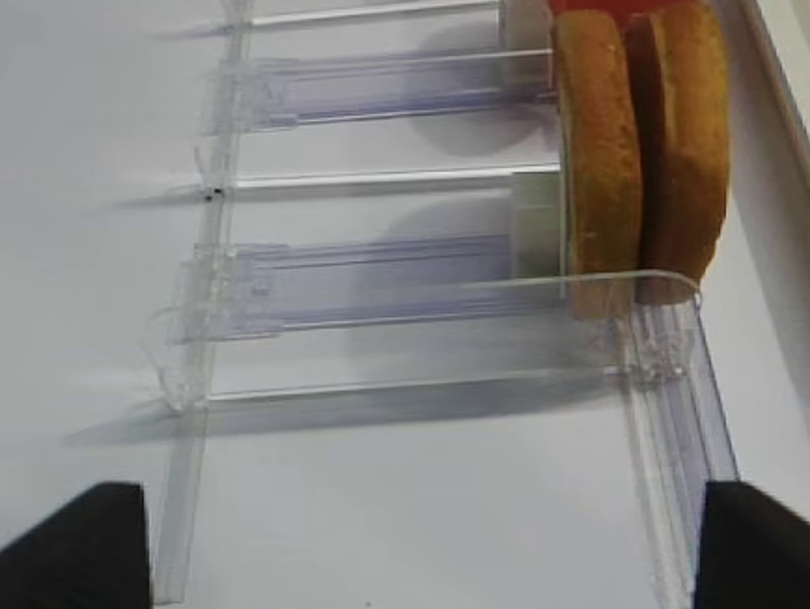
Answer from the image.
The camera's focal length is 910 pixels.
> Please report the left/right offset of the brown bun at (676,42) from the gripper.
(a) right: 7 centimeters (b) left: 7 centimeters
(a) right: 7 centimeters
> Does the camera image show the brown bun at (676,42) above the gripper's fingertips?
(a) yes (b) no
(a) yes
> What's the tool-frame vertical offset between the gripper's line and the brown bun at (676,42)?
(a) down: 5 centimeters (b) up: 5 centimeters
(b) up: 5 centimeters
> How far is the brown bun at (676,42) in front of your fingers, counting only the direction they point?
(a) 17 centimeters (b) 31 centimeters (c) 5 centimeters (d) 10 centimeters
(a) 17 centimeters
